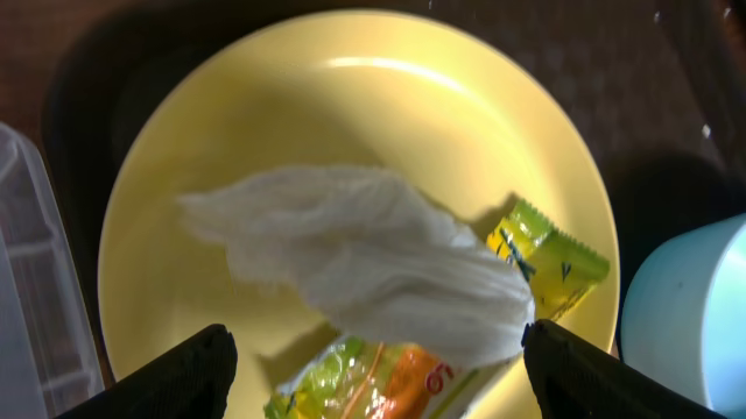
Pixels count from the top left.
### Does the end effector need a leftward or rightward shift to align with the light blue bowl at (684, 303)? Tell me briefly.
Right, I think.

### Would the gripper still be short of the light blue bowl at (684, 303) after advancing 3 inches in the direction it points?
no

